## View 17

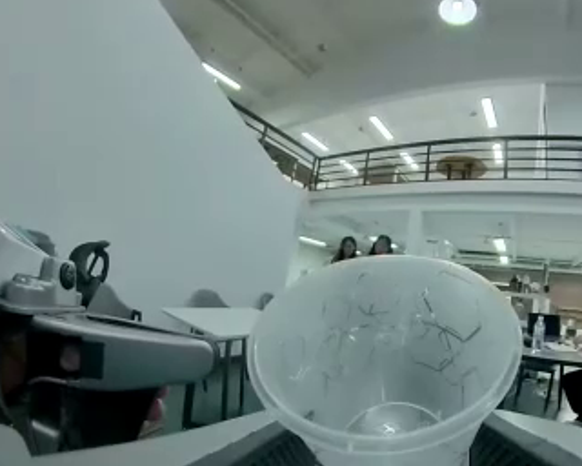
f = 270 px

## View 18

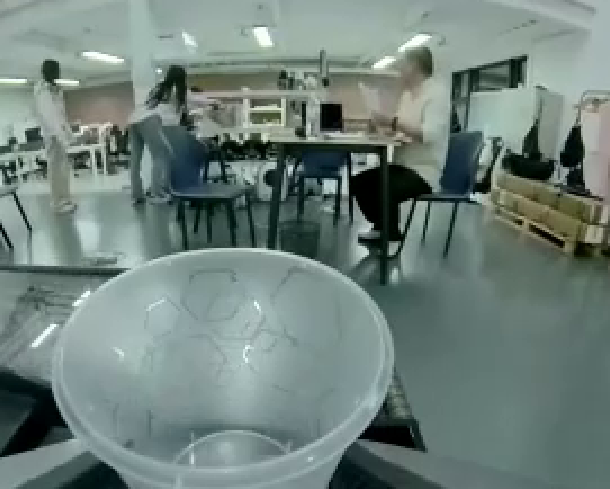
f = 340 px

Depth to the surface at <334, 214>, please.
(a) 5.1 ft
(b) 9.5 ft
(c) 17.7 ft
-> (b)
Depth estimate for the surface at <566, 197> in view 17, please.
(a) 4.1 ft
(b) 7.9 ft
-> (b)
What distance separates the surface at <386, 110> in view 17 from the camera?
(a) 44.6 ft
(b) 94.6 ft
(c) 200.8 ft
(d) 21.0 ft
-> (d)
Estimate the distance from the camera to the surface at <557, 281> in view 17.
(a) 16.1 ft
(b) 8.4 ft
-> (a)
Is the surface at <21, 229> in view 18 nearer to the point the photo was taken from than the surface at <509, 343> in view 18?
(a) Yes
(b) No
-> (b)
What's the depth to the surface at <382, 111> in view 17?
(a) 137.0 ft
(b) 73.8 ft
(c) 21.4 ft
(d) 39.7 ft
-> (c)
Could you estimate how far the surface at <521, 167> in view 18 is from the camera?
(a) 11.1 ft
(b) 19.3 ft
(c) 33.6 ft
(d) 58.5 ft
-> (a)
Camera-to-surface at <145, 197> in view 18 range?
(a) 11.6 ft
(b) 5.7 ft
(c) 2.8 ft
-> (a)
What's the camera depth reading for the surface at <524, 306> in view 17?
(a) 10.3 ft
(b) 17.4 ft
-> (b)
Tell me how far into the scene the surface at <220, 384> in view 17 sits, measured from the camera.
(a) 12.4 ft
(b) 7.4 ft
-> (b)
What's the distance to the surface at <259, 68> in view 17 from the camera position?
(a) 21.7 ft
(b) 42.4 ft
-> (a)
